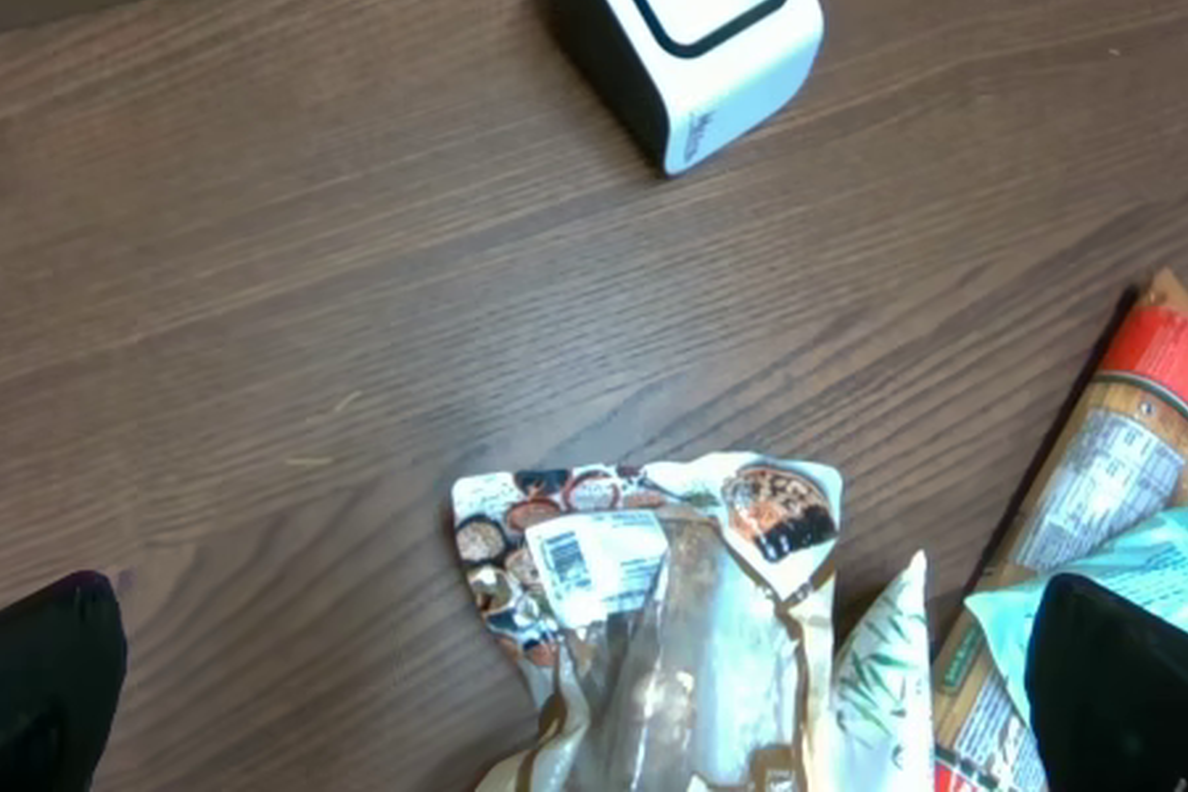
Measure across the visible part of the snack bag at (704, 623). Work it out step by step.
True span ≈ 13.2 cm
Endpoints: (487, 623), (830, 623)
Span in pixels = 830 - 487 = 343 px
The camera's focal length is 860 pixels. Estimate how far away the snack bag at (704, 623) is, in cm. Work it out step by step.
Distance from the camera = focal length · true span / span in pixels = 860 · 13.2 / 343 = 33.1 cm
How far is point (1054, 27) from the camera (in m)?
0.456
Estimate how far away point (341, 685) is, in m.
0.333
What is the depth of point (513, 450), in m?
0.365
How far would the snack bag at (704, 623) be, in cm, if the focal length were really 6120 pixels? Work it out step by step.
Distance from the camera = focal length · true span / span in pixels = 6120 · 13.2 / 343 = 235.5 cm
